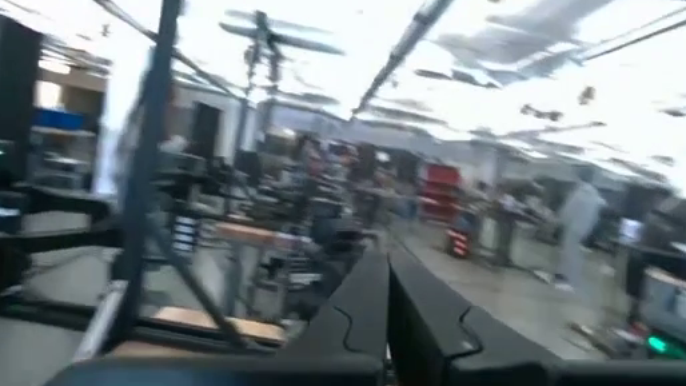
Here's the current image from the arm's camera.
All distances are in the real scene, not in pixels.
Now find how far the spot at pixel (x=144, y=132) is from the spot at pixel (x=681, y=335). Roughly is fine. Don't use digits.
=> Two hundred ninety-nine centimetres.
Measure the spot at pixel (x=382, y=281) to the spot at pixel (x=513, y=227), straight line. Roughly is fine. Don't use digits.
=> Four hundred fifty-three centimetres.
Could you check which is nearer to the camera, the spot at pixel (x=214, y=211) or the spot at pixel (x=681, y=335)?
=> The spot at pixel (x=214, y=211).
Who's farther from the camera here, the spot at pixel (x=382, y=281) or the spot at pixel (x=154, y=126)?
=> The spot at pixel (x=154, y=126).
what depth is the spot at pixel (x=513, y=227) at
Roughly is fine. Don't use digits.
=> Four hundred twenty-eight centimetres.
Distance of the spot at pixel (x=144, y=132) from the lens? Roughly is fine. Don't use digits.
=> Seventy-one centimetres.
